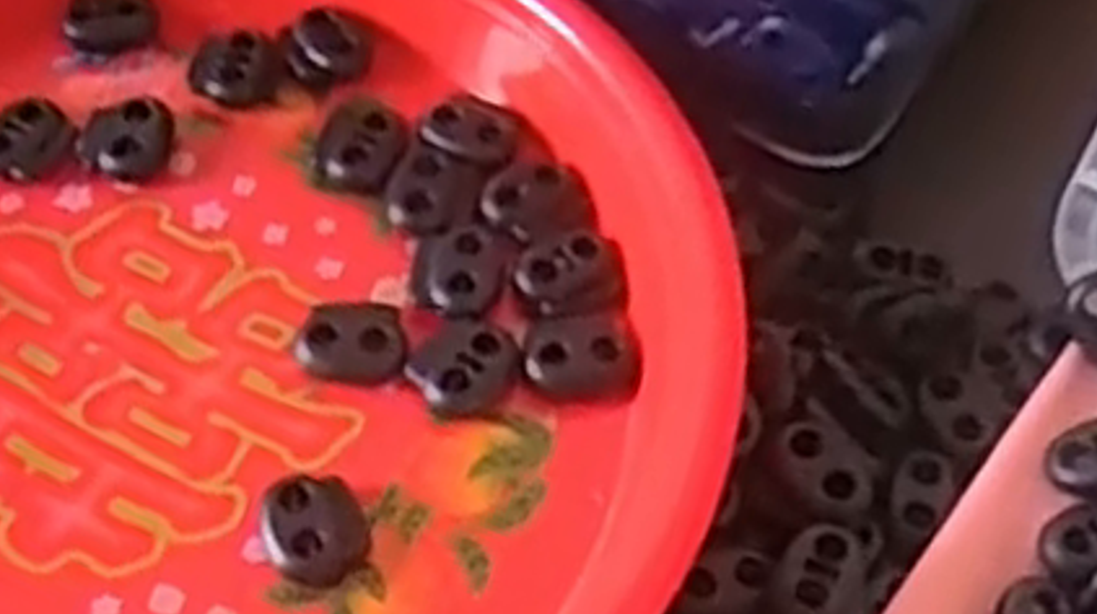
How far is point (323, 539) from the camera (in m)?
0.314
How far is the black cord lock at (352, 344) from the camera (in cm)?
33.9
